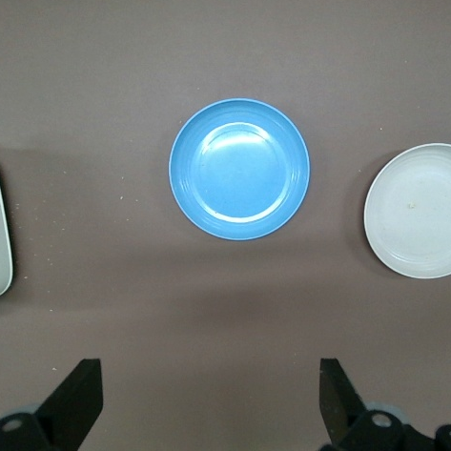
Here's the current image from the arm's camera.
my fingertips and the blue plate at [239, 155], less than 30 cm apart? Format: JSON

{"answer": false}

